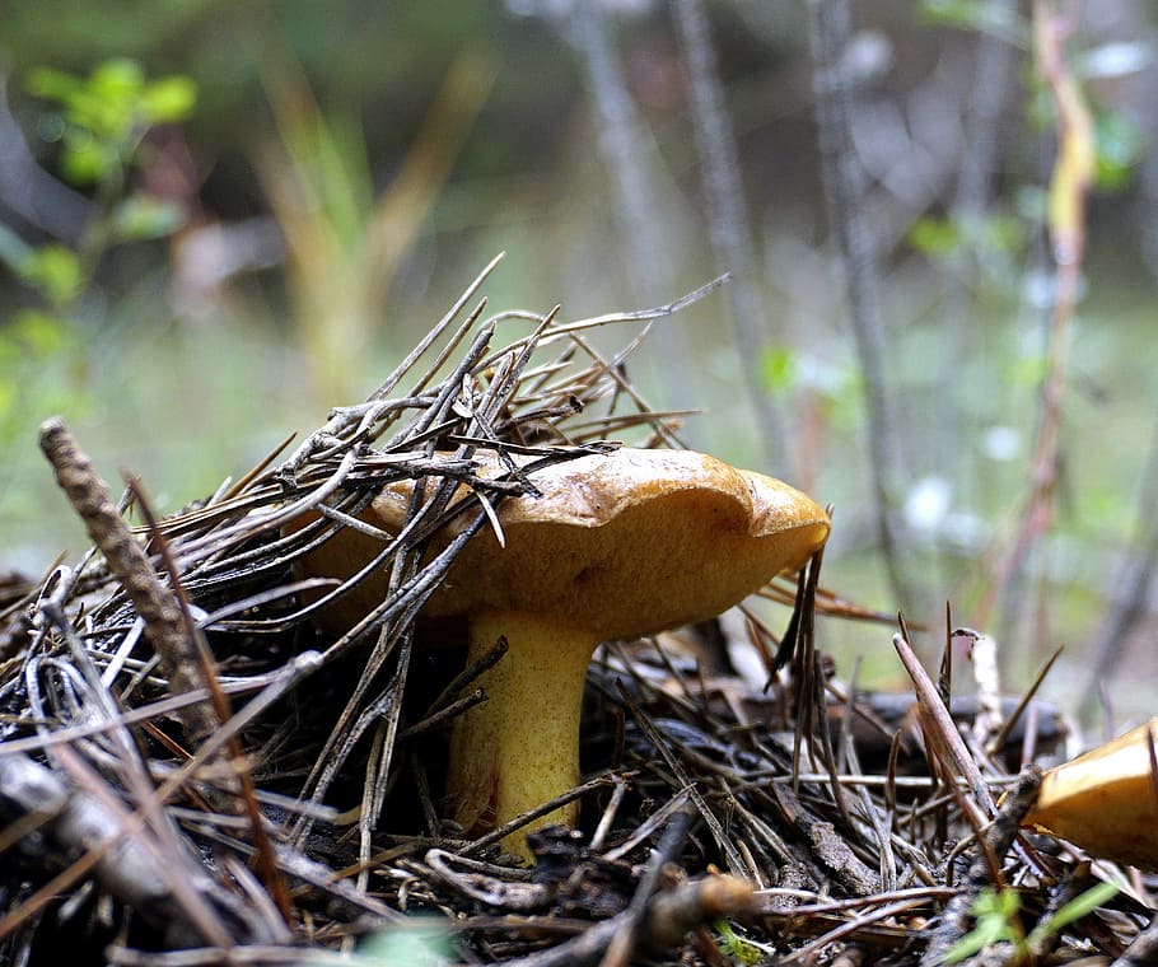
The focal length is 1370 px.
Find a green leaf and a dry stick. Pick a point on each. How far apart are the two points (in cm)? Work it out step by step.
Green leaf: at (1075, 910), depth: about 17.1 cm
Dry stick: at (222, 715), depth: about 17.4 cm
Gap across the image: about 11.0 cm
Depth gap = 17.4 - 17.1 = 0.3 cm
Straight-line distance = sqrt(gap across the image^2 + depth gap^2) = sqrt(11.0^2 + 0.3^2) = 11.0 cm
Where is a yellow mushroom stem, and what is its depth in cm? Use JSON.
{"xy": [521, 723], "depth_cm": 22.9}
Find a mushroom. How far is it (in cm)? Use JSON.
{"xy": [582, 597], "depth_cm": 22.2}
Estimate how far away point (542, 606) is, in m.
0.22
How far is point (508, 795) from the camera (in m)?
0.23
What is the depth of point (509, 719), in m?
0.23
